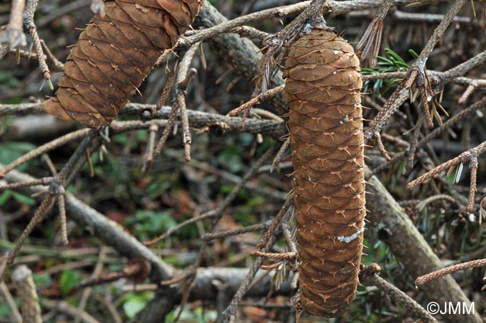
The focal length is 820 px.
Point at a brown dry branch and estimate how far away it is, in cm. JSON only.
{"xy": [181, 95], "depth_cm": 47.3}
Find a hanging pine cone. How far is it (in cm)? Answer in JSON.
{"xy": [325, 167], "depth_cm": 41.0}
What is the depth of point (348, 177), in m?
0.41
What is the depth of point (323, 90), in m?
0.40
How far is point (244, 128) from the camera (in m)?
0.59
